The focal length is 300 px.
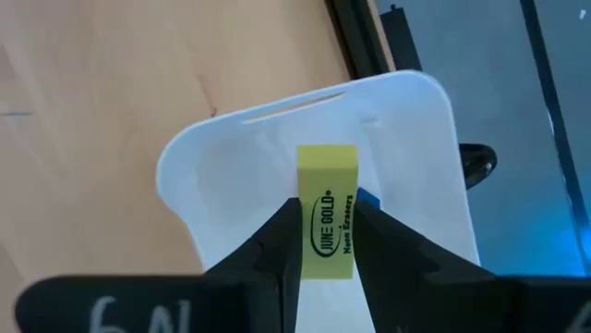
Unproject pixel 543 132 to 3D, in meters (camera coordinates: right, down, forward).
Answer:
(0.998, -0.128, 1.183)

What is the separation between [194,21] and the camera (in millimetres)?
187

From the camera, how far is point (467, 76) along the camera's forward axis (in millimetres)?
1100

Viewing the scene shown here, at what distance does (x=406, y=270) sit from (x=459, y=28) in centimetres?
127.2

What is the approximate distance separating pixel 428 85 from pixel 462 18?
118.4cm

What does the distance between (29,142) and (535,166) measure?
1.52 meters

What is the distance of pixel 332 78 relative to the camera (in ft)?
0.70

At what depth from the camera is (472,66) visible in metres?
1.10

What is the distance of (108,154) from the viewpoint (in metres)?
0.18

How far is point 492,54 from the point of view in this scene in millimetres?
1113

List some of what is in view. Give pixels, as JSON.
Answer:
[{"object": "white bin", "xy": [406, 157]}]

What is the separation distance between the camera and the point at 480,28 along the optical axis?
109.3 cm

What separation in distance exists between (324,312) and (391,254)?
17.0 cm

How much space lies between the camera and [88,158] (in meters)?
0.18

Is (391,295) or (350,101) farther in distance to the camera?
(350,101)

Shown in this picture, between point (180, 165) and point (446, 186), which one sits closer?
point (446, 186)

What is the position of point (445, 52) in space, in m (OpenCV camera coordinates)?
(0.545, -0.404, 1.067)

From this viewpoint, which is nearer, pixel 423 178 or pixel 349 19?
pixel 423 178
